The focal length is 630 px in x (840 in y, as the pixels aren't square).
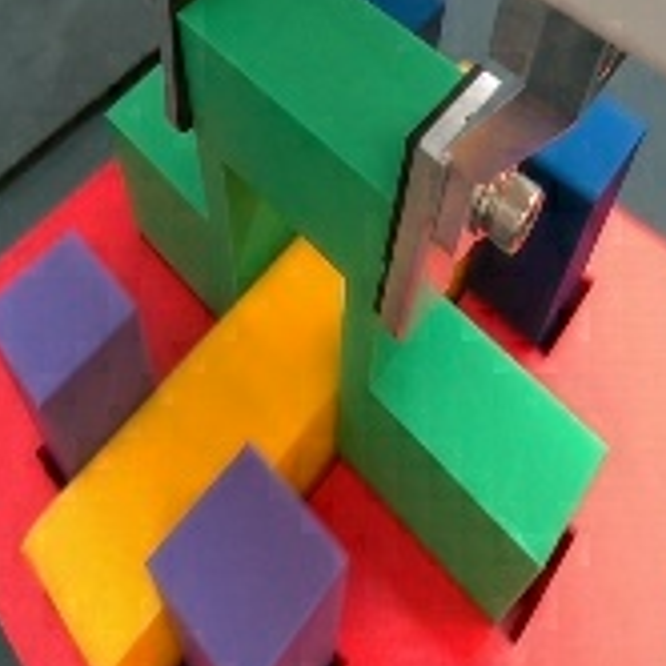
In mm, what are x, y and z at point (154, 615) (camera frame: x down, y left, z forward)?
(51, 43, 147)

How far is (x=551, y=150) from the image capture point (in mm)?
184

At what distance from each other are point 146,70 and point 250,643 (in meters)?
0.306

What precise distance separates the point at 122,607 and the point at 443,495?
0.082 meters

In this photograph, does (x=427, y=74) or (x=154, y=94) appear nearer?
(x=427, y=74)

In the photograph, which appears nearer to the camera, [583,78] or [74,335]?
[583,78]

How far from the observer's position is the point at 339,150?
123 millimetres

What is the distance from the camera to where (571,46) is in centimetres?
8.7

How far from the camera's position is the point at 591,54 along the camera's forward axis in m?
0.086

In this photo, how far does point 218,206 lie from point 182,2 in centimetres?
4.7

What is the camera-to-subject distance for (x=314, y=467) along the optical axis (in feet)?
0.627

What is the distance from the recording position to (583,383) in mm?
216

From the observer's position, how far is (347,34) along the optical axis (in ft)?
0.451

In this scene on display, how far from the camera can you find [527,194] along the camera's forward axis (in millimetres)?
107

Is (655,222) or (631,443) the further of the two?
(655,222)

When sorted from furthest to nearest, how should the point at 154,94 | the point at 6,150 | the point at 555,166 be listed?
the point at 6,150, the point at 154,94, the point at 555,166

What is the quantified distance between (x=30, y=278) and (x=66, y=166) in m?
0.189

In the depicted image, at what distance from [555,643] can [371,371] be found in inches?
3.07

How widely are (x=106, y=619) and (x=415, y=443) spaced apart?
8.2cm

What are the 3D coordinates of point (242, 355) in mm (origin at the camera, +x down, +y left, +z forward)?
(5, 26, 180)

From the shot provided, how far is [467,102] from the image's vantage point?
0.359 ft

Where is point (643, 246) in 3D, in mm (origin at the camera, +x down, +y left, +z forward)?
(-24, -112, 242)

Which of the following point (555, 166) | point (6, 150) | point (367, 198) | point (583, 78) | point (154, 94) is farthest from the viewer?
point (6, 150)
